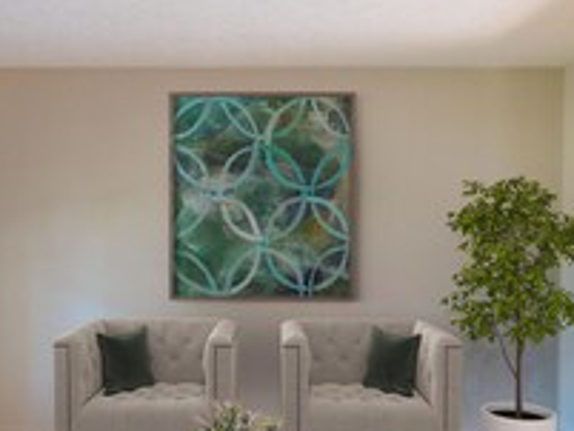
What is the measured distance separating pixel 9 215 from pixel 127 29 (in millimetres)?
1822

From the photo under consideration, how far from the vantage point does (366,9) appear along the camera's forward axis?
409 centimetres

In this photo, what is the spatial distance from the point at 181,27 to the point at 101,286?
2.04m

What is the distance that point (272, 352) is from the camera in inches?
207

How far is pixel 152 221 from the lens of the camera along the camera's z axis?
17.5 feet

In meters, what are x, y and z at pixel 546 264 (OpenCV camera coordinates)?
(1.58, 0.31, 4.55)

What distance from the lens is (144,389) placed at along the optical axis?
14.8 ft

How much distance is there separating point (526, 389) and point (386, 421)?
5.78ft

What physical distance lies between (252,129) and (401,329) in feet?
5.74

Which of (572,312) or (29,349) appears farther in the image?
(29,349)

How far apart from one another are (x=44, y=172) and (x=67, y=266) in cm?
71

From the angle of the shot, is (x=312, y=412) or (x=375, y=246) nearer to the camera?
(x=312, y=412)

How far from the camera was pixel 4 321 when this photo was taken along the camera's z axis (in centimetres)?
535

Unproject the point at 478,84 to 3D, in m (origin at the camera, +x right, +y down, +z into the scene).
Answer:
(1.39, -0.94, 5.49)

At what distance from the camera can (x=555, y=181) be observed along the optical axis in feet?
18.0

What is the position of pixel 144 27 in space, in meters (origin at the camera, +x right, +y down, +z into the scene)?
(-0.84, -1.09, 4.36)

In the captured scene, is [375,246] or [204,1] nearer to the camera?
[204,1]

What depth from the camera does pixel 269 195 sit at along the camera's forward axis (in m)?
5.30

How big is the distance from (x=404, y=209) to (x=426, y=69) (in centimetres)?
103

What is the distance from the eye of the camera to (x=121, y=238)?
5.35m

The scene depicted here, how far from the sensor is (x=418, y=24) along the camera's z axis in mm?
4367
